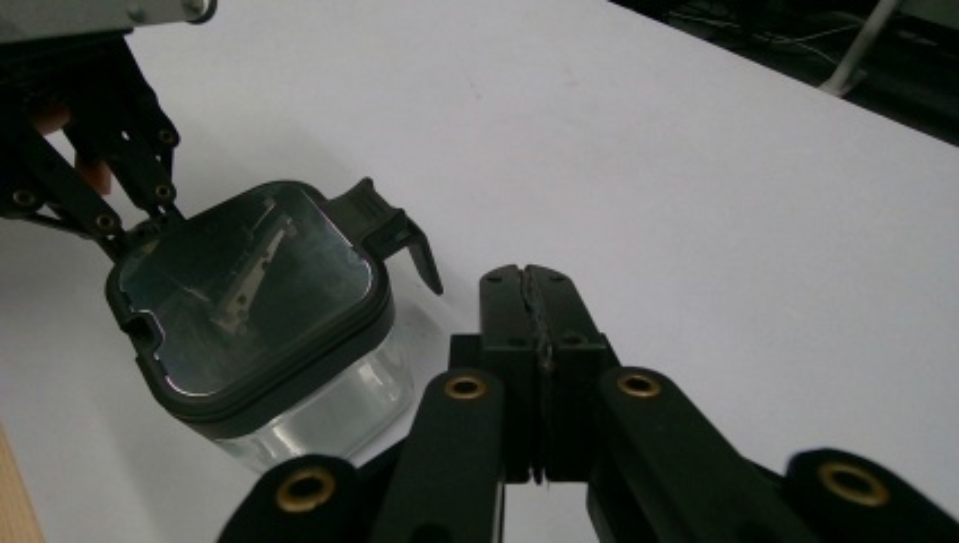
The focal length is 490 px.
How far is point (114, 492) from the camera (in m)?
0.20
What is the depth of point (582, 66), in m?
0.38
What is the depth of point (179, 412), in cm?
13.1
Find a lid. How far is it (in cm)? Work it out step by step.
Position in the image: (252, 302)
Edge pixels: (141, 366), (412, 224)
Size in the image = √((412 - 141)² + (366 - 224)²) = 306 px
Actual size ≈ 9.0 cm
Distance from the camera = focal length · actual size / size in the image = 490 · 9.0 / 306 = 14.4 cm
